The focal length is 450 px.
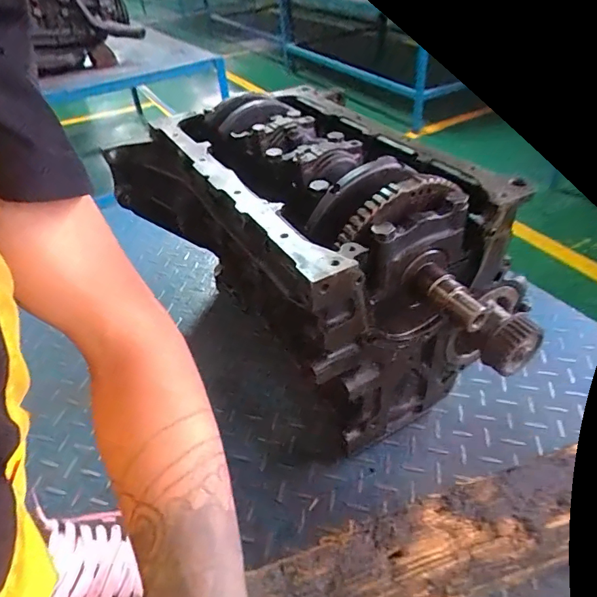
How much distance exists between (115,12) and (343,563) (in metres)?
2.358

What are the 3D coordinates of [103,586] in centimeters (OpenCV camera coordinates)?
(-16.4, 24.2, 37.7)

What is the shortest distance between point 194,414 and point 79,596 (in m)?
0.223

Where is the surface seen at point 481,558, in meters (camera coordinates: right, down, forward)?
(0.145, 0.205, 0.355)

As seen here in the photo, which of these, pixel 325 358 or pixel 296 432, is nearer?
pixel 325 358

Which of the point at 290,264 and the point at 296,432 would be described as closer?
the point at 290,264

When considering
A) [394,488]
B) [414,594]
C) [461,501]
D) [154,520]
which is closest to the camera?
[154,520]

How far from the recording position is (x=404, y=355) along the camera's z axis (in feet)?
1.469

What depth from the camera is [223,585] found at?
239 mm

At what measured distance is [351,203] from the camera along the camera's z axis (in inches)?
16.06

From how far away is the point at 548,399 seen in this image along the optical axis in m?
0.561

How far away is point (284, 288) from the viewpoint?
0.391 m

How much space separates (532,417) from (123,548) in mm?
471

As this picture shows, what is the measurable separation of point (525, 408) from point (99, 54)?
8.076 ft

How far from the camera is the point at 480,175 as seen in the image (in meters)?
0.439

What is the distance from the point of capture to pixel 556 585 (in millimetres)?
413

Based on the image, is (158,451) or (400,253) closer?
(158,451)

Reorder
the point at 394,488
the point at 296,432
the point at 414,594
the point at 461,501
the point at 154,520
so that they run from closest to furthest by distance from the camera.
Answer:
the point at 154,520, the point at 414,594, the point at 461,501, the point at 394,488, the point at 296,432

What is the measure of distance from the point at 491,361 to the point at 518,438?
0.441 feet

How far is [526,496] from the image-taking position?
0.382m

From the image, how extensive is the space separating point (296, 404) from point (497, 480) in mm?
269

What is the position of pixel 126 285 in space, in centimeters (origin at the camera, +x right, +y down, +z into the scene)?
(-11.1, -0.9, 29.0)

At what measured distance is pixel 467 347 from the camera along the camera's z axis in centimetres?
50.4
